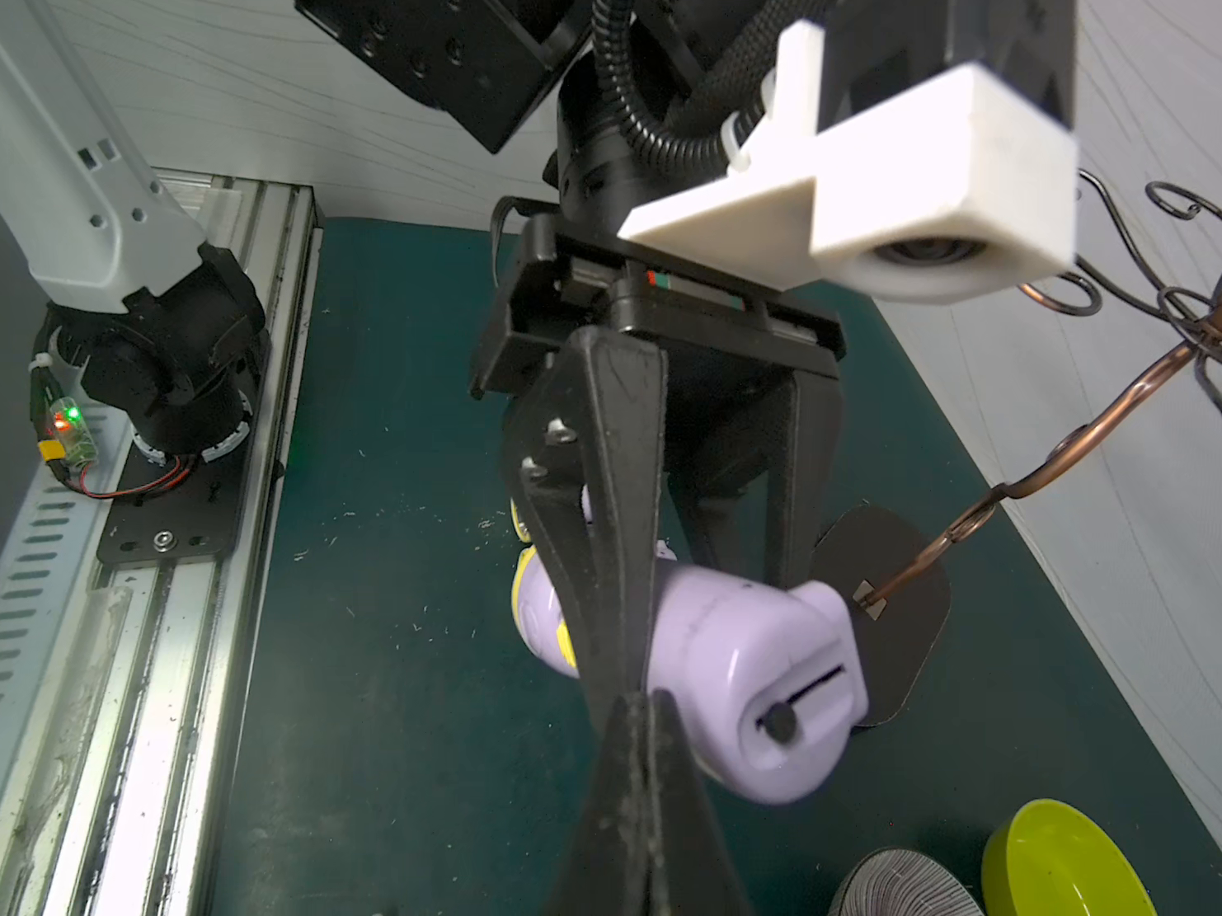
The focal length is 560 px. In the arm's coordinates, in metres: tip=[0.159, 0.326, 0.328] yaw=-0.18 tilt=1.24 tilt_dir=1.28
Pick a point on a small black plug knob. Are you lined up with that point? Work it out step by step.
Small black plug knob: pixel (776, 722)
Going straight down, the gripper lands at: (469, 894)
Gap right in the picture ≈ 0.025 m
Gap up in the picture ≈ 0.002 m
Picture right, in the arm's axes = (cos(yaw), sin(yaw)) = (cos(-0.18), sin(-0.18)) = (0.984, -0.179)
Picture up, in the arm's axes = (-sin(yaw), cos(yaw)) = (0.179, 0.984)
Move = gap right × picture right + gap up × picture up = 0.025 × (0.984, -0.179) + 0.002 × (0.179, 0.984) = (0.025, -0.003) m
New position = tip + move = (0.159, 0.326) + (0.025, -0.003) = (0.184, 0.323) m
Length of the move = √(0.025² + (-0.003)²) = 0.025 m
Lined up (within 0.02 m)? 0.025 ≥ 0.02, so no
